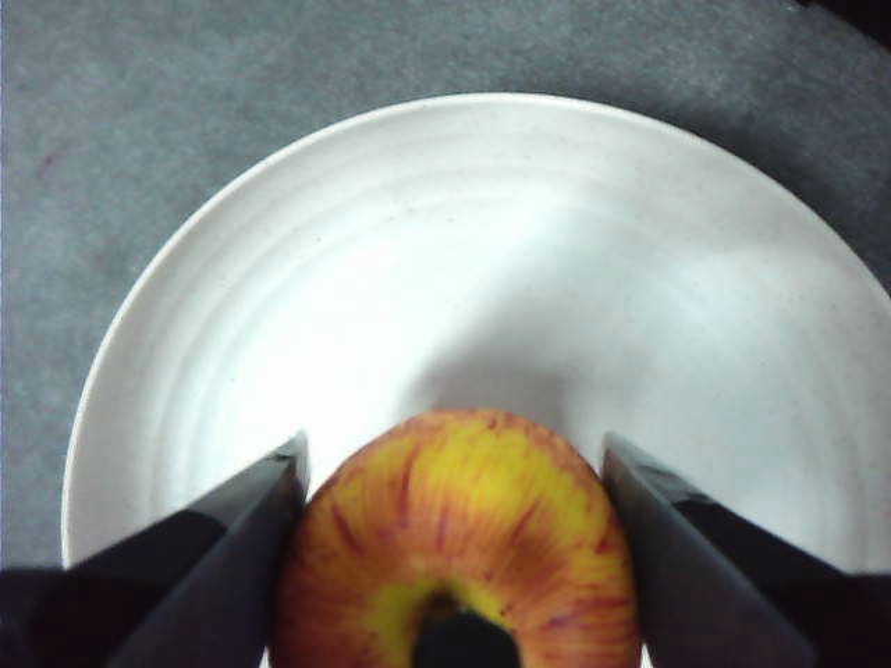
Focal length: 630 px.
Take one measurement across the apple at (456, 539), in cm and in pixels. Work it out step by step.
Actual span ≈ 5.3 cm
Edge pixels: (295, 539), (624, 539)
Span in pixels = 624 - 295 = 329 px
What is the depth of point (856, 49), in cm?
15.2
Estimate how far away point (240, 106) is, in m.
0.17
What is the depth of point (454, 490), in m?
0.10
